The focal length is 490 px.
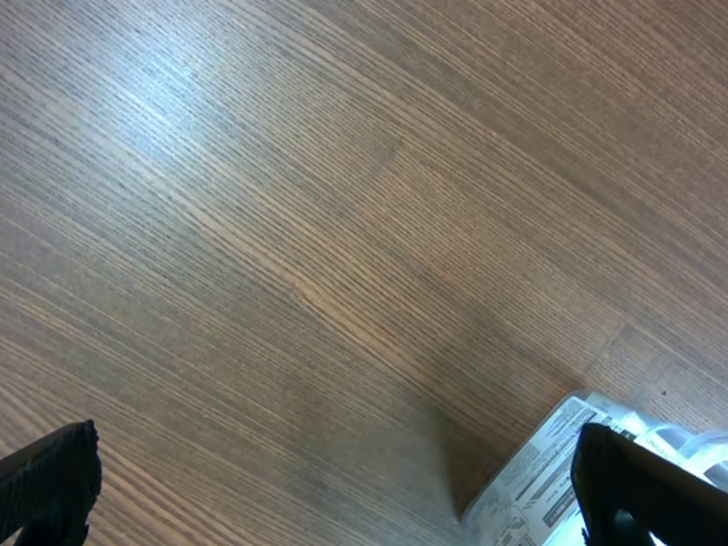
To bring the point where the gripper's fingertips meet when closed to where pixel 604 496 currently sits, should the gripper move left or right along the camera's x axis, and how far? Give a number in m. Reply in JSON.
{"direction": "right", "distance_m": 0.047}

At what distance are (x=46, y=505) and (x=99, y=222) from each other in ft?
0.640

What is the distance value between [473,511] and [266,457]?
0.385 feet

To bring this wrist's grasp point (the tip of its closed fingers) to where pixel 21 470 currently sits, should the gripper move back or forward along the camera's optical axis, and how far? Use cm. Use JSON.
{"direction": "back", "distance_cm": 2.4}

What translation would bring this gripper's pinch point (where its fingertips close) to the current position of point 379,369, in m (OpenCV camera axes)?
(0.014, 0.018, 0.172)

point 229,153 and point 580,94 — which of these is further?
point 580,94

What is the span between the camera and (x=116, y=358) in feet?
0.813

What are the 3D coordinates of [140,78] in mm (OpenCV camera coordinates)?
(-112, -97, 240)

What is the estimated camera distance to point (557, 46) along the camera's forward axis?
268 millimetres

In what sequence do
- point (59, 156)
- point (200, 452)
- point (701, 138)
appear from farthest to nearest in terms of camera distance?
point (701, 138)
point (200, 452)
point (59, 156)

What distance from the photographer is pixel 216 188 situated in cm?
24.9

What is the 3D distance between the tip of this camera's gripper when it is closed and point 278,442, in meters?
0.181

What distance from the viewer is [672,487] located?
7.0 cm

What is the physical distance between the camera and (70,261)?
0.241m

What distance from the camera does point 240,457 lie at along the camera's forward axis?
0.260m

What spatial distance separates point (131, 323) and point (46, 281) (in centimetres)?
4.7

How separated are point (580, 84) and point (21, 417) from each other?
1.128ft

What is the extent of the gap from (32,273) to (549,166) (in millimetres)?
276

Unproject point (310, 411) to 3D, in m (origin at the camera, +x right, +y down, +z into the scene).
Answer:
(-0.029, 0.075, 0.264)

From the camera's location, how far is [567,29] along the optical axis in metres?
0.268

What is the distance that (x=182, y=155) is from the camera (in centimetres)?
24.5

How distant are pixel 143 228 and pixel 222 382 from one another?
90mm

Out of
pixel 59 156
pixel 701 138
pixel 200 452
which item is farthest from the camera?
pixel 701 138

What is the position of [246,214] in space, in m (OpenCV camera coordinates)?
(-0.061, -0.030, 0.252)

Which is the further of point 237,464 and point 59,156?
point 237,464

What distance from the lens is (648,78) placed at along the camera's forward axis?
0.276 m
